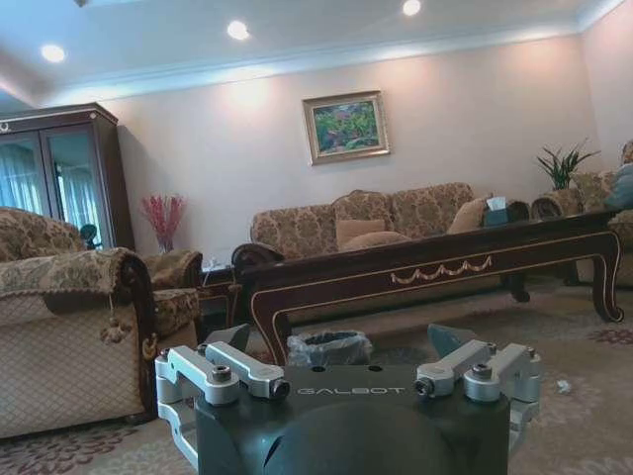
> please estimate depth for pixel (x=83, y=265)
~132.6 centimetres
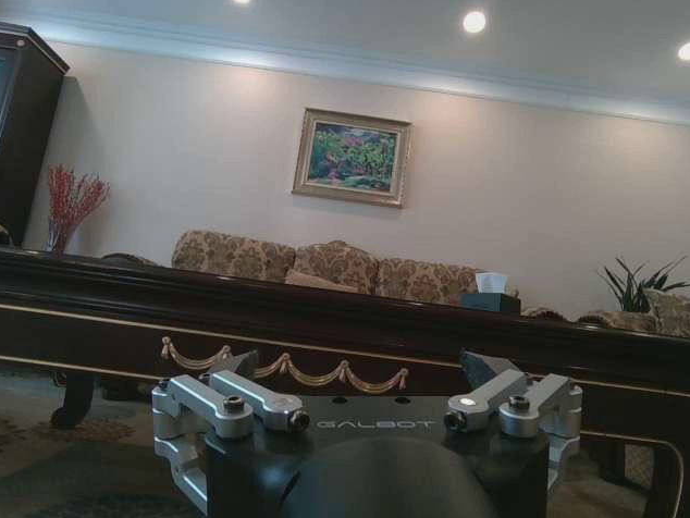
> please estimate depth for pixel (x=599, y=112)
~329.1 centimetres
